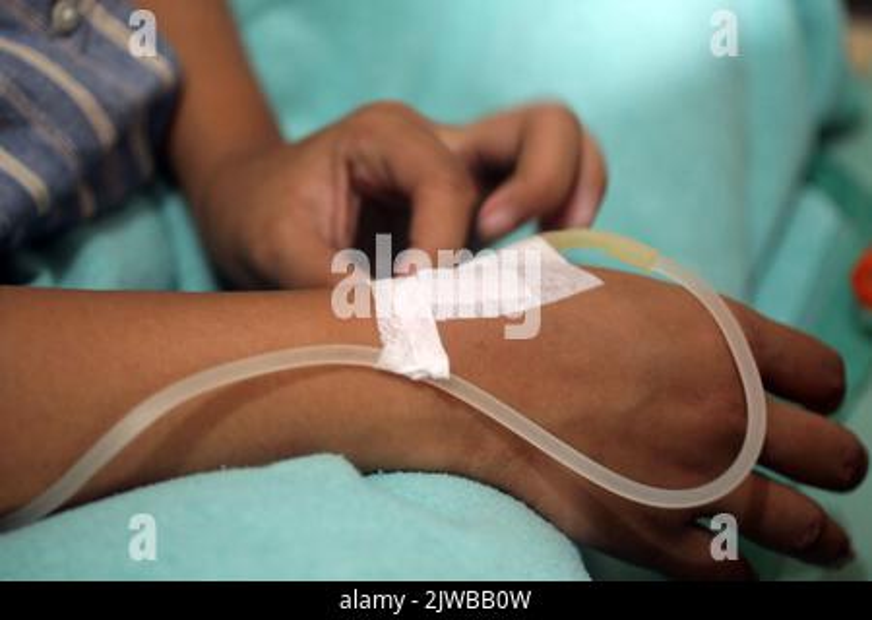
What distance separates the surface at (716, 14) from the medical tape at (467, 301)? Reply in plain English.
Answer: approx 0.166 metres
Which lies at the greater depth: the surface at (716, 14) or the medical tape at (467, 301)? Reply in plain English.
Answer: The more distant is the surface at (716, 14).
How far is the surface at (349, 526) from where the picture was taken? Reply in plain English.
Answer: Somewhere near 0.280 metres.
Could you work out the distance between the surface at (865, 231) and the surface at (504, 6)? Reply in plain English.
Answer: ~0.134 metres
